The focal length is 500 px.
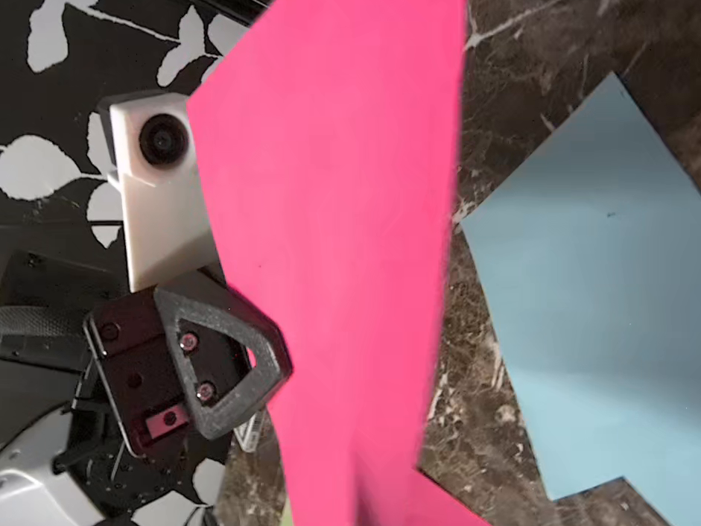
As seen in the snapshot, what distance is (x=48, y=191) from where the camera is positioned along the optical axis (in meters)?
0.660

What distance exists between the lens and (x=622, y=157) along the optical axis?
32.0 cm

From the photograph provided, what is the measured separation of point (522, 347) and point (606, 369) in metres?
0.060

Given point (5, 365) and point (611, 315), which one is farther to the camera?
point (611, 315)

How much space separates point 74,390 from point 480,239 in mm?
302

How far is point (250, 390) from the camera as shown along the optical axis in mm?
161

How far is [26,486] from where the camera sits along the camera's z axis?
0.849ft

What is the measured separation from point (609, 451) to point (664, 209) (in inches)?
5.08

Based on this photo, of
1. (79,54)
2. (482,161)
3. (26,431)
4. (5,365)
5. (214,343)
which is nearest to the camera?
(214,343)

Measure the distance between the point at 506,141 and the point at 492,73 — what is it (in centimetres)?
7.1

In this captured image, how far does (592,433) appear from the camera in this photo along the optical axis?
0.968 ft

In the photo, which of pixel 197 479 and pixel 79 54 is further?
pixel 197 479

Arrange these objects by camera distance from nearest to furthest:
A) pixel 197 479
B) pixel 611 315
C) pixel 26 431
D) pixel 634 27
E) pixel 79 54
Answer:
1. pixel 26 431
2. pixel 611 315
3. pixel 634 27
4. pixel 79 54
5. pixel 197 479

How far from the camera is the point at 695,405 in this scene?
0.256m

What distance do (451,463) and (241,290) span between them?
27.4 cm

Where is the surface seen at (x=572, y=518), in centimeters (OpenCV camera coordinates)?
(12.6, 13.7, 29.4)

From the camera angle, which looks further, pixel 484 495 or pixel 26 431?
pixel 484 495

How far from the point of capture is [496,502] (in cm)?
33.9

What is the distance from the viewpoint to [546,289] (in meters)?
0.345

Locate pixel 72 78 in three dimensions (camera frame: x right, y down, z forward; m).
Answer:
(-0.378, -0.232, 0.661)

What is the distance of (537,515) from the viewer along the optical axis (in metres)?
0.313

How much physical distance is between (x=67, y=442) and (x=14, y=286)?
8.1 cm

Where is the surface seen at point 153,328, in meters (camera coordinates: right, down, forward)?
(-0.079, 0.024, 0.194)
